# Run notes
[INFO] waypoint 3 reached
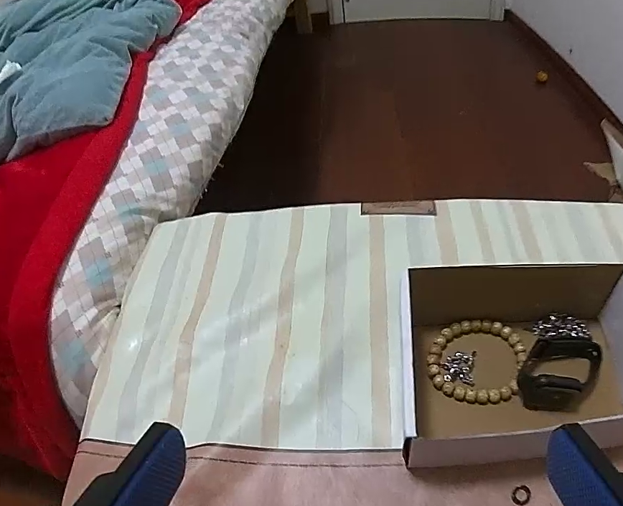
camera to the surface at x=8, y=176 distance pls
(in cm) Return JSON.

{"estimate_cm": 53.5}

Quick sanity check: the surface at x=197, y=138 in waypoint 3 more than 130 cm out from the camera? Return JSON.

{"estimate": false}

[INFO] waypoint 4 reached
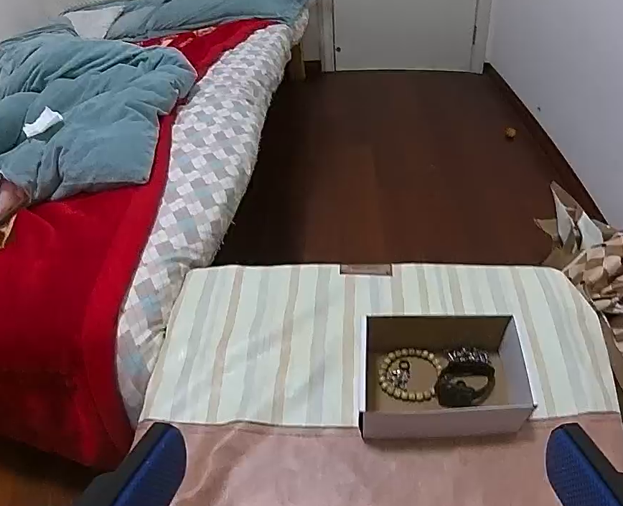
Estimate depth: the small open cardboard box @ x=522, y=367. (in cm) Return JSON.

{"estimate_cm": 41.4}

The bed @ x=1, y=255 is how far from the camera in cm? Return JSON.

{"estimate_cm": 65.3}

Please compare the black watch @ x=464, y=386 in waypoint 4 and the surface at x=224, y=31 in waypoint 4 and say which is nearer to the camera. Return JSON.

{"estimate": "black watch @ x=464, y=386 in waypoint 4"}

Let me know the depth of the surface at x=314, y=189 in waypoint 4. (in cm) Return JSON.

{"estimate_cm": 153.0}

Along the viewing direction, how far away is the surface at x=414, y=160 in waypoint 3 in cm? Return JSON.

{"estimate_cm": 119.7}

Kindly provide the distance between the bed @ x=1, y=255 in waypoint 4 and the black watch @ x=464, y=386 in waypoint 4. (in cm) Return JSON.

{"estimate_cm": 77.5}

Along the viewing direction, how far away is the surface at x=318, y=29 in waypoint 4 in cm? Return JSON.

{"estimate_cm": 219.0}

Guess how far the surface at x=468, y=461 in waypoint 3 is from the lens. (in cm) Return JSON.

{"estimate_cm": 24.5}

